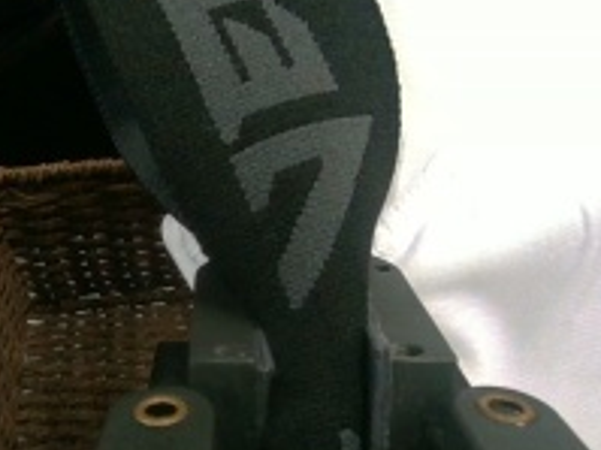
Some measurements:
Q1. So how far away from us is the spot at pixel (137, 385) in this picture? [metres] Answer in JSON.
A1. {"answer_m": 0.381}

Q2. Is the spot at pixel (382, 288) set back farther from the camera than the spot at pixel (22, 330)? Answer in JSON.
A2. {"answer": false}

Q3. Is it the spot at pixel (348, 448) or the spot at pixel (95, 188) that's closer to the camera? Answer in JSON.
A3. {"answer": "spot at pixel (348, 448)"}

Q4. What distance separates the spot at pixel (28, 176) from the camera? [metres] Answer in JSON.
A4. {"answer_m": 0.355}

Q5. Would you say the spot at pixel (315, 119) lies more than 0.042 metres from where the camera is? Answer in JSON.
A5. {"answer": true}

